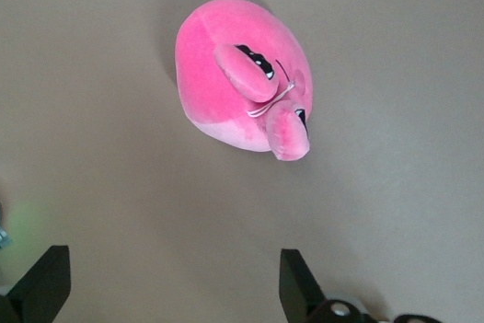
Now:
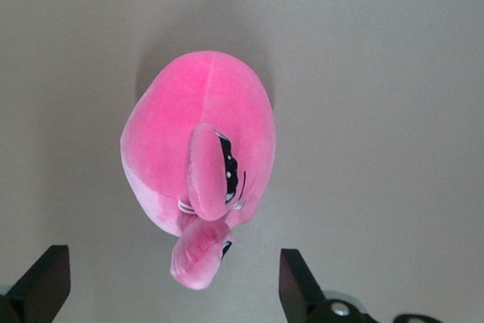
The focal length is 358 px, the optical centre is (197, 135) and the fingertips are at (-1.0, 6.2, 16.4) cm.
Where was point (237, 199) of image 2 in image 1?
[287, 81]
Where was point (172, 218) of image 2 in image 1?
[254, 129]
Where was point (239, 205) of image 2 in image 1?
[292, 84]
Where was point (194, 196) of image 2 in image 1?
[243, 88]
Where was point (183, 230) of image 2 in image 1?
[266, 128]
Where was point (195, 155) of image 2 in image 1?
[225, 65]
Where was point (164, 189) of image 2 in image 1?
[232, 113]
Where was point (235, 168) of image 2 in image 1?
[261, 58]
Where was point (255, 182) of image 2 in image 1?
[292, 63]
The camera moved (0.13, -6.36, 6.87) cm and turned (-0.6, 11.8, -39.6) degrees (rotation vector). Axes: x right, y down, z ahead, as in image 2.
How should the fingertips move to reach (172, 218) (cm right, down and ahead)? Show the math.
Match in image 1: (254, 129)
Lens distortion: small
Without the rotation = (254, 129) rotated by (0.6, -11.8, 39.6) degrees = (178, 139)
Disparity in y = 139 - 218 = -79 px
Pixels from centre = 139 - 135 = 4 px
Depth = (focal length × move down - pixels from centre × move ahead) / disparity = (358 × (-6.36) - 4 × 6.87) / (-79) = (-2276.88 - 27.48) / (-79) = -2304.36 / (-79) = 29.2 cm
Right of the camera = (x - centre x) × depth / focal length = (172 - 197) × 29.2 / 358 = -2.0 cm
Down from the camera = (y - centre y) × depth / focal length = (218 - 135) × 29.2 / 358 = 6.8 cm
From the fingertips = (right, down, depth) - fingertips = (-2.0, 6.8, 29.2) - (-1.0, 6.2, 16.4) = (-1.0, 0.6, 12.8) cm
Would closing now pinch that exact spot? no
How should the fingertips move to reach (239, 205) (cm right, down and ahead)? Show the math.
Match in image 1: (292, 84)
Lens distortion: small
Without the rotation = (292, 84) rotated by (0.6, -11.8, 39.6) degrees = (233, 128)
Disparity in y = 128 - 205 = -77 px
Pixels from centre = 128 - 135 = -7 px
Depth = (focal length × move down - pixels from centre × move ahead) / disparity = (358 × (-6.36) - (-7) × 6.87) / (-77) = (-2276.88 - (-48.09)) / (-77) = -2228.79 / (-77) = 28.9 cm
Right of the camera = (x - centre x) × depth / focal length = (239 - 197) × 28.9 / 358 = 3.4 cm
Down from the camera = (y - centre y) × depth / focal length = (205 - 135) × 28.9 / 358 = 5.7 cm
From the fingertips = (right, down, depth) - fingertips = (3.4, 5.7, 28.9) - (-1.0, 6.2, 16.4) = (4.4, -0.5, 12.5) cm
Would closing now pinch that exact spot? no
